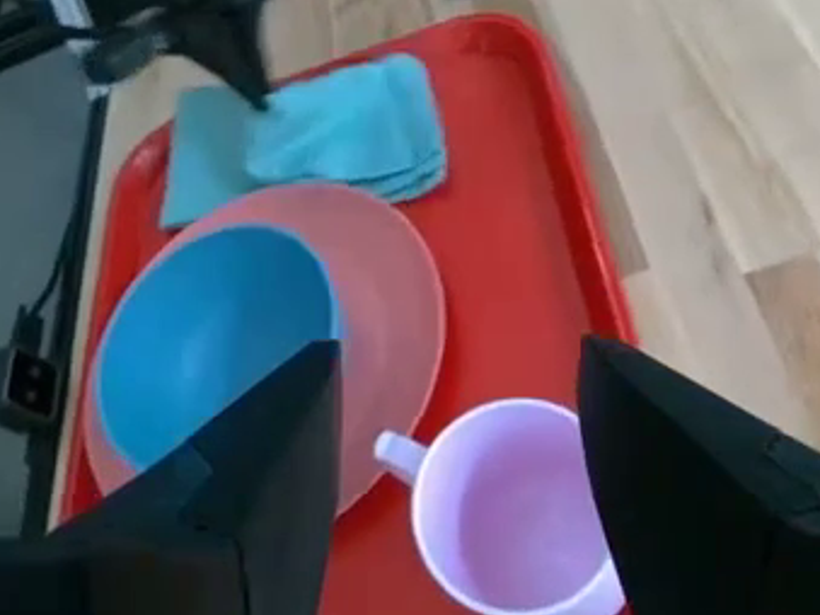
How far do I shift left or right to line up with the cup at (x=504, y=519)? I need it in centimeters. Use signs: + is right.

4.6

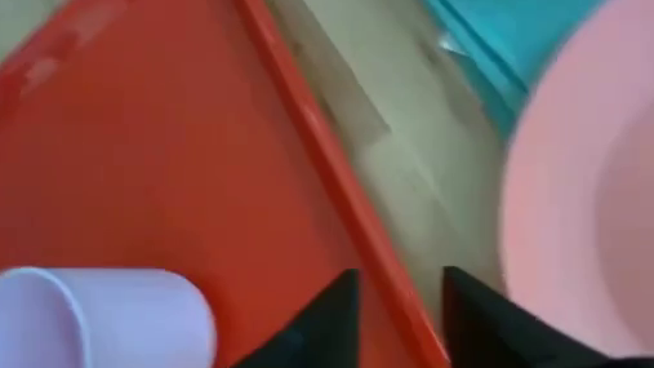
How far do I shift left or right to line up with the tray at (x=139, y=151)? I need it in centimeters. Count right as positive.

-16.6

